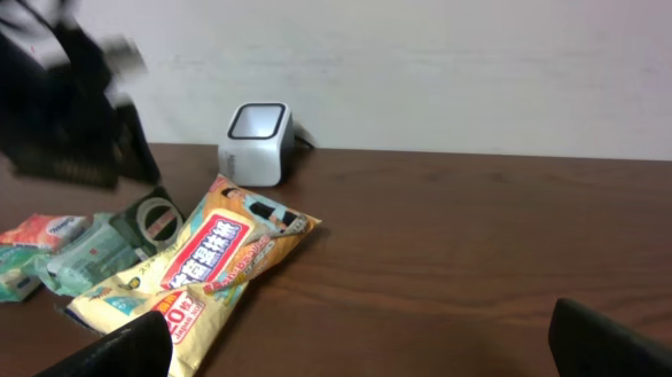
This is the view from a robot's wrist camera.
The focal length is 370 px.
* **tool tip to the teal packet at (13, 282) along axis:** 0.198m
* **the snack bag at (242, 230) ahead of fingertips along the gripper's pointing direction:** 0.229m
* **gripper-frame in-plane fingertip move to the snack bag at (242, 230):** Left by 0.102m, down by 0.093m
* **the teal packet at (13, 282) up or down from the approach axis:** Down
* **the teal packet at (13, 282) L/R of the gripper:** Left
